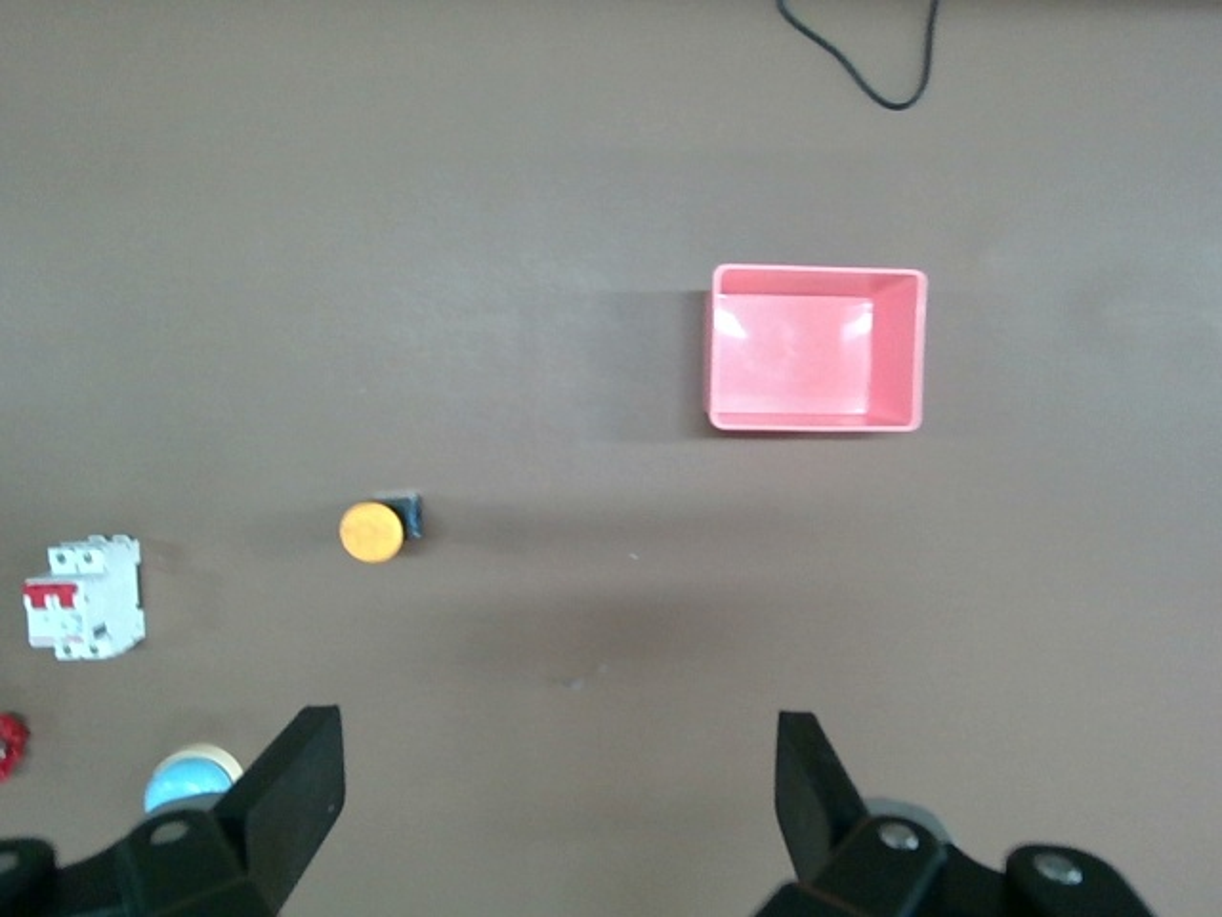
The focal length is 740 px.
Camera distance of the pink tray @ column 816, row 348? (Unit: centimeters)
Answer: The range from the camera to the pink tray @ column 816, row 348 is 56.4 cm.
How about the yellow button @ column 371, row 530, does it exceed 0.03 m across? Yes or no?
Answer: Yes
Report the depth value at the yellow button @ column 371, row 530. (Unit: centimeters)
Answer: Along the camera's viewing axis, the yellow button @ column 371, row 530 is 47.3 cm out.
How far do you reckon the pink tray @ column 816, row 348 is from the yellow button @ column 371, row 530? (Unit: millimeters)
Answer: The actual distance between the pink tray @ column 816, row 348 and the yellow button @ column 371, row 530 is close to 348 mm.
